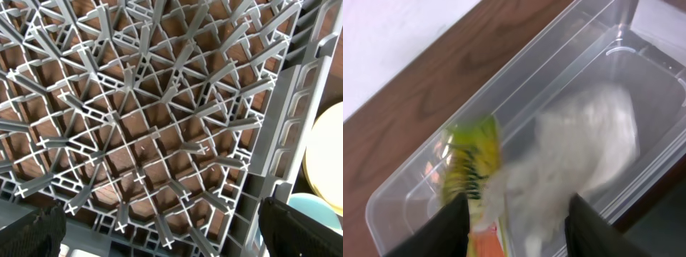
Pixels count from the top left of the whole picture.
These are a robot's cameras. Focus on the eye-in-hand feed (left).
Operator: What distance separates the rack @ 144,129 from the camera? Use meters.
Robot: Approximately 0.34 m.
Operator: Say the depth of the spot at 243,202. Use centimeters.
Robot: Somewhere near 34 cm.
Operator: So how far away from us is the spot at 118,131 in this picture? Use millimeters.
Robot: It's roughly 328 mm from the lens.
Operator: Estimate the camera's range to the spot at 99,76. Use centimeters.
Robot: The depth is 32 cm.
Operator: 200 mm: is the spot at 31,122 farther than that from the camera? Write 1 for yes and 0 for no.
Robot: 1
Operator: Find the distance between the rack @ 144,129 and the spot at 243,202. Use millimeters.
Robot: roughly 179 mm
